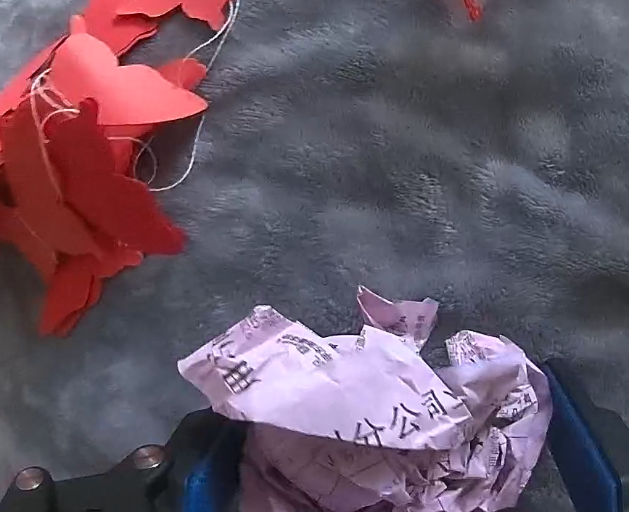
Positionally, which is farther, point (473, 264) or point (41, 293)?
point (41, 293)

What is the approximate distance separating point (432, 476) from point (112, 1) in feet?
0.626

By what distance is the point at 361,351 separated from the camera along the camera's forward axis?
0.254 feet

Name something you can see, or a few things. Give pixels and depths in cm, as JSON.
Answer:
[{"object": "crumpled purple paper", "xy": [378, 443], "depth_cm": 6.7}]

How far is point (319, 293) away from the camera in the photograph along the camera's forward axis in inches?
4.53

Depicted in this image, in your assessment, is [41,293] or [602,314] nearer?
[602,314]

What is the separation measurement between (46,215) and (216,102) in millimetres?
62

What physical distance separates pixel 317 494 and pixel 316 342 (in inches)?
1.30

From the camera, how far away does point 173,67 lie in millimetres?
129

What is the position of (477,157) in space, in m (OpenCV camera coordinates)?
(0.041, -0.025, 0.107)

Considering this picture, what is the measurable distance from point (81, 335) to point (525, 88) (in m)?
0.157

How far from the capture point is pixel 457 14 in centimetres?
11.0

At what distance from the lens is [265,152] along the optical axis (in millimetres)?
122

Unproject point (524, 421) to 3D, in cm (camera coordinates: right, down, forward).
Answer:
(4.5, 3.8, 8.7)

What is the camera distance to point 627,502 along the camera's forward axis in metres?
0.054

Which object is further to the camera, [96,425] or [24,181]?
[96,425]

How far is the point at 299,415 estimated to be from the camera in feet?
0.226

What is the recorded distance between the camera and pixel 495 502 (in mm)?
81
